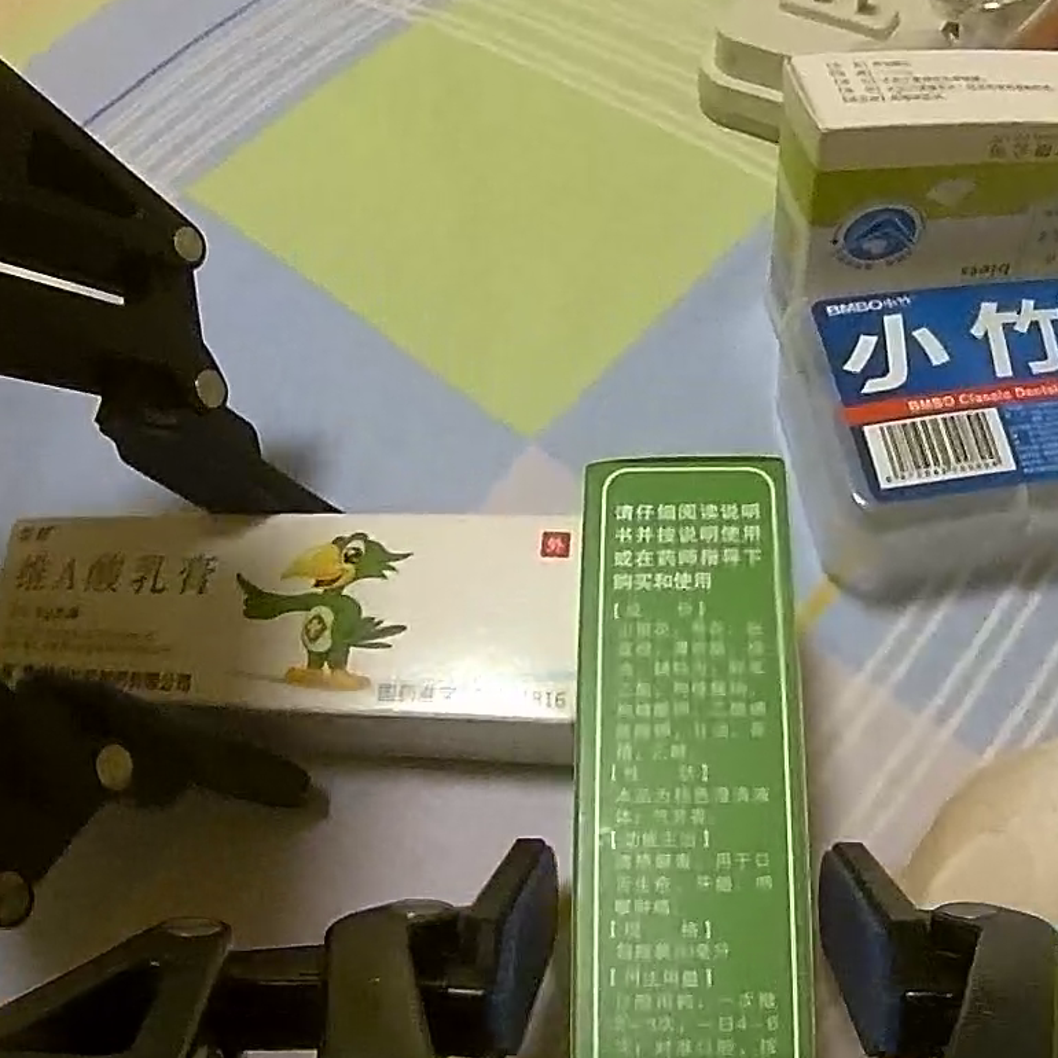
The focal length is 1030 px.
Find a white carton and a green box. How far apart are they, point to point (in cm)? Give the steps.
White carton: at (919, 168), depth ≈ 17.3 cm
Green box: at (690, 788), depth ≈ 11.9 cm
Difference in the image plane ≈ 11.1 cm
Depth difference = 17.3 − 11.9 = 5.4 cm
Distance = √(difference in the image plane² + depth difference²) = √(11.1² + 5.4²) = 12.3 cm
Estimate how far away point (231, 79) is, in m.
0.28
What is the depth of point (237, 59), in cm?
28.4
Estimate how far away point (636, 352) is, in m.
0.23
